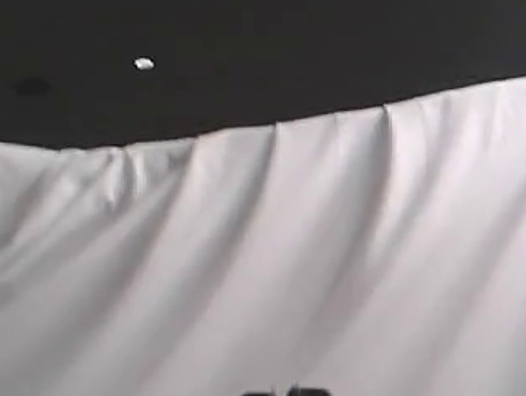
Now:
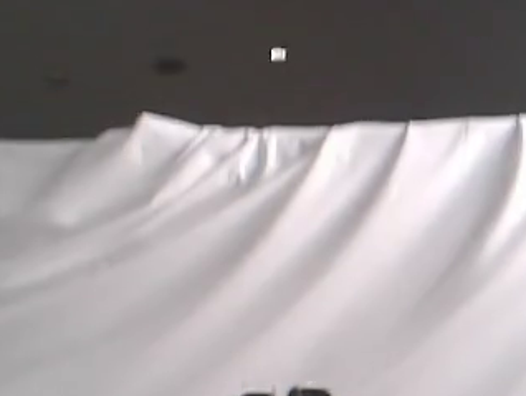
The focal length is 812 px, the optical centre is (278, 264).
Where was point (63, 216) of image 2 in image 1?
out of view
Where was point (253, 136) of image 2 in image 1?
[117, 155]
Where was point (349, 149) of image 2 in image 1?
[220, 158]
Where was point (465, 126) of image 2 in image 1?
[333, 121]
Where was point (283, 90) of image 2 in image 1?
[153, 101]
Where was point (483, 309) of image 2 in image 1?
[378, 308]
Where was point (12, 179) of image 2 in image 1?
out of view
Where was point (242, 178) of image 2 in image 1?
[111, 202]
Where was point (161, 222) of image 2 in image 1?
[28, 263]
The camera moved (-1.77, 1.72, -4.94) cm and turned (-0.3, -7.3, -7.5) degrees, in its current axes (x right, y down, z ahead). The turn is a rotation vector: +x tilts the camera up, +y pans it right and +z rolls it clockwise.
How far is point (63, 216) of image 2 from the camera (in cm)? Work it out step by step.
Match in image 1: out of view, so can't triangulate
Depth: about 105.7 cm
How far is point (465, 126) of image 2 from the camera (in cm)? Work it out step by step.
Match in image 1: (333, 121)
Lens distortion: small
With the camera's turn undone = (333, 121) rotated by (0.3, 7.3, 7.5) degrees = (457, 129)
Disparity in x = 457 - 465 = -8 px, too small to triangulate
Depth: about 110.9 cm
